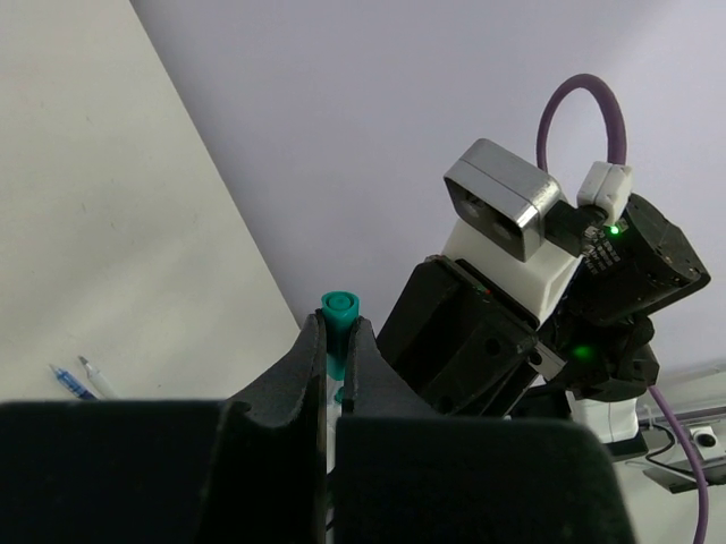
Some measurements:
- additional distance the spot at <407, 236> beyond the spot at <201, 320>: 7 in
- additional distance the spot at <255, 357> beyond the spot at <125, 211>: 6 in
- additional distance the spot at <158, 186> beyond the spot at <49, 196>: 6 in
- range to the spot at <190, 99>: 29 in
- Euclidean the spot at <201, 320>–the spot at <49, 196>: 9 in
